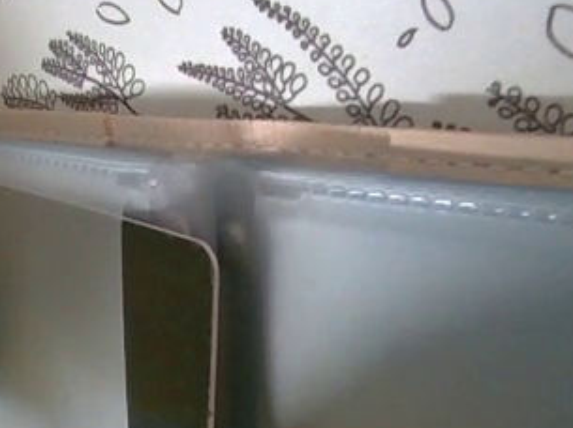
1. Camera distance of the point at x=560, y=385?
7.2cm
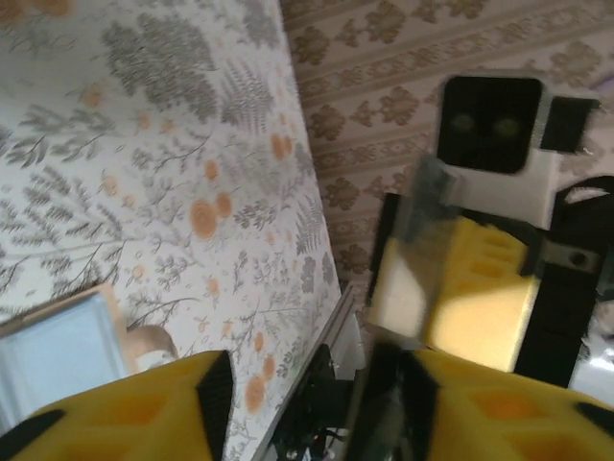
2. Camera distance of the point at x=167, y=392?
6.9cm
